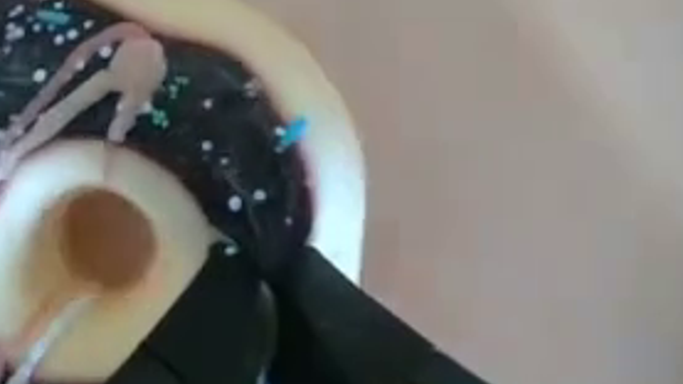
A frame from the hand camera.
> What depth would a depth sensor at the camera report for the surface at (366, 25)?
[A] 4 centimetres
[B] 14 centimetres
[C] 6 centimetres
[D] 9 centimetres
[B]
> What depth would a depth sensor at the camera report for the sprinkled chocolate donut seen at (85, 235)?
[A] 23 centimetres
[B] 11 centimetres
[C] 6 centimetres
[B]
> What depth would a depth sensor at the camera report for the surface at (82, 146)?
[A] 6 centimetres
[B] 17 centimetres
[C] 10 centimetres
[C]
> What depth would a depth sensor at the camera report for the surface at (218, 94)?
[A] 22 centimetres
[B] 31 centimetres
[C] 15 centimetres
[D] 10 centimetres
[D]
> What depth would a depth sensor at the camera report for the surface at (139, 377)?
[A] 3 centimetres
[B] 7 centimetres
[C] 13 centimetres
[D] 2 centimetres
[B]
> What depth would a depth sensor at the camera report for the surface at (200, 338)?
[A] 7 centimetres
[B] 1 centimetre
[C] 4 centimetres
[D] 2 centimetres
[A]
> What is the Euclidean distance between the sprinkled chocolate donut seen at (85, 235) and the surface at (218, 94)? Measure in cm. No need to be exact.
3 centimetres.
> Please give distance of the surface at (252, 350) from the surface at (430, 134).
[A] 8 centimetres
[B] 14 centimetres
[A]
